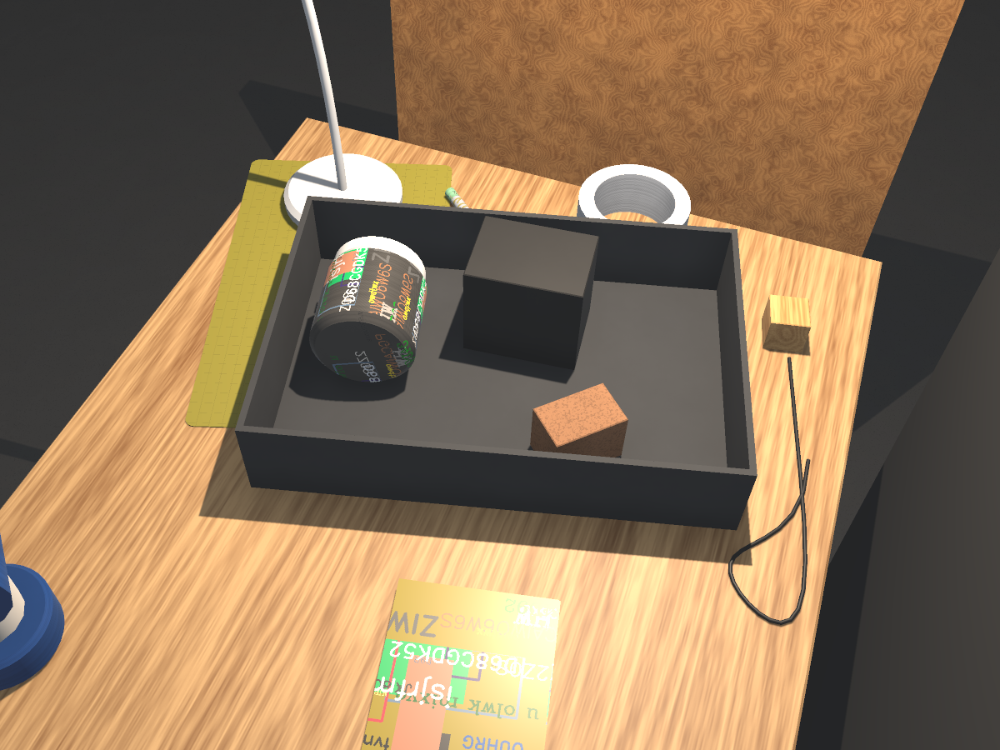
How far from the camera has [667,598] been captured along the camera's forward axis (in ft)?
2.533

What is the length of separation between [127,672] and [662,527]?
403mm

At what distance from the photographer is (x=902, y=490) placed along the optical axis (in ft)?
3.532

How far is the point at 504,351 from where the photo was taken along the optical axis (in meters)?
0.905

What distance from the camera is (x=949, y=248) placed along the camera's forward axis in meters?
2.157

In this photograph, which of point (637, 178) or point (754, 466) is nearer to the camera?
point (754, 466)

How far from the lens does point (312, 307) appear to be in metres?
0.942

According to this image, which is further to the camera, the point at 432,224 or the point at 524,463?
the point at 432,224

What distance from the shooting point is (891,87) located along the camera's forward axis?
113.9 cm

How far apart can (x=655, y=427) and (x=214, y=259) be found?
0.440m

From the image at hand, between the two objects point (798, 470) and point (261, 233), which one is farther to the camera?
point (261, 233)

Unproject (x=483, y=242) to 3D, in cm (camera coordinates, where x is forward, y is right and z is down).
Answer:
(86.9, -1.3, -11.0)

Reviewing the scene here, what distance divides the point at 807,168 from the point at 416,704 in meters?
0.834

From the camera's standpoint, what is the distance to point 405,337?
0.839 meters

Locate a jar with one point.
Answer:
(370, 310)

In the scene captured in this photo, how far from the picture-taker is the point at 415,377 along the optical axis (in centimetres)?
89.4

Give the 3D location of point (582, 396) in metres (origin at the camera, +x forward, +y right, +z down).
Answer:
(0.823, 0.064, 0.017)

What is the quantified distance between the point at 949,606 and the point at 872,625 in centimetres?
25.8

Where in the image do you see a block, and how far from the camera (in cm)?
(786, 323), 90.3 cm
